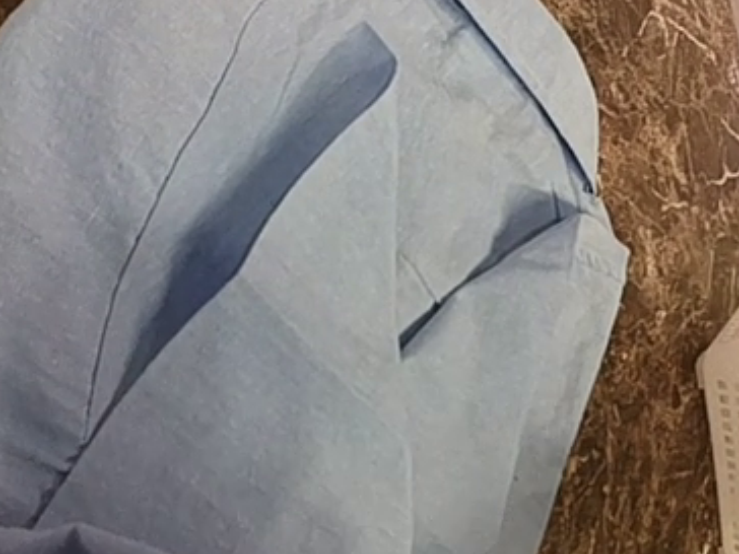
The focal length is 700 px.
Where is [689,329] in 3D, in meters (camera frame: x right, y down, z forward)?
(0.212, 0.032, 0.428)

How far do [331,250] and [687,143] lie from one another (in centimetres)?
35.3

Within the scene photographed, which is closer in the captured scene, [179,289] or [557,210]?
[179,289]

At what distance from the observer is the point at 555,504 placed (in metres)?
0.303

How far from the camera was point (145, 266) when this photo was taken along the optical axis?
17.0 centimetres

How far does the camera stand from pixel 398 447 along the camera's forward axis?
0.697 feet

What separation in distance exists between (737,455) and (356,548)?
33.7 cm

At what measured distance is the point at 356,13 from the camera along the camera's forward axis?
0.226m

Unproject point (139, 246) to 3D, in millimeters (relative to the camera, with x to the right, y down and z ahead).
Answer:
(-58, -8, 170)

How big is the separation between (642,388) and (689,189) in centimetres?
16.2

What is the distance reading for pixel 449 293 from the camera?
254 mm

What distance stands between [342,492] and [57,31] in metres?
0.147

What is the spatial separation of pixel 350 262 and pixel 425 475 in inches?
3.15

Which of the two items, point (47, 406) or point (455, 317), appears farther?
point (455, 317)

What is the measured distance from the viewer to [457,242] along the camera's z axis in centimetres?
25.9

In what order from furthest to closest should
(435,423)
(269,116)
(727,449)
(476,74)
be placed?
(727,449) → (476,74) → (435,423) → (269,116)

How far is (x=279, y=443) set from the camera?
18.4cm

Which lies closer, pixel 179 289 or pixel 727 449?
pixel 179 289

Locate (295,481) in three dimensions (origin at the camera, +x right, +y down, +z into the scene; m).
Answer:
(-0.021, 0.056, 0.186)

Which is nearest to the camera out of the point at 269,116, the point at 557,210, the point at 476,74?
the point at 269,116

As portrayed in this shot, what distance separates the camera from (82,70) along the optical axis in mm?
158

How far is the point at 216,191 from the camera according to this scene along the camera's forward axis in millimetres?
185

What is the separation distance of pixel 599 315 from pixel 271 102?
0.632 feet
